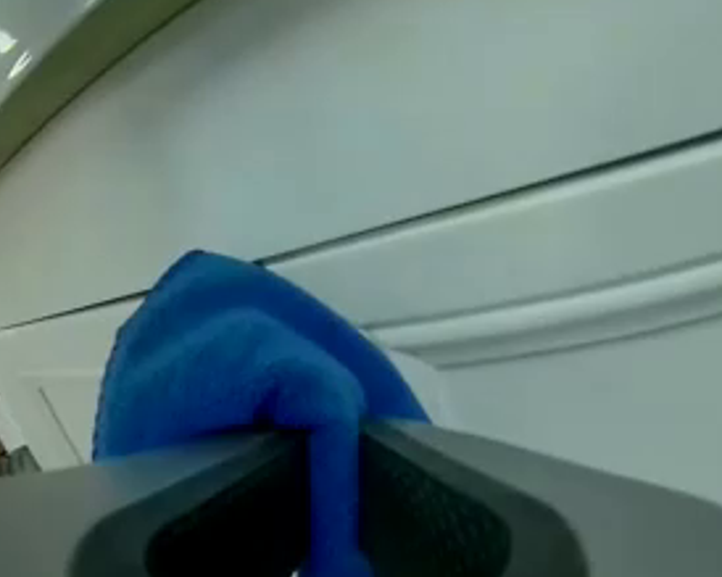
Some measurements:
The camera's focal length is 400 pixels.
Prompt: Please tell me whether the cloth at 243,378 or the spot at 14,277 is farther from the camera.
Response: Probably the spot at 14,277.

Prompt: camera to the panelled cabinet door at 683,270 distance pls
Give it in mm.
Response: I'd estimate 92 millimetres.

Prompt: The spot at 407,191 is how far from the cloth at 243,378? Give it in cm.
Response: Somewhere around 6.5 centimetres.

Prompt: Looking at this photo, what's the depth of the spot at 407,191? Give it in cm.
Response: It's 10.4 centimetres away.

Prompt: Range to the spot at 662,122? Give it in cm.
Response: 7.8 centimetres or so.

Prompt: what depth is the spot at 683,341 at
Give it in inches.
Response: I'd say 3.9 inches.

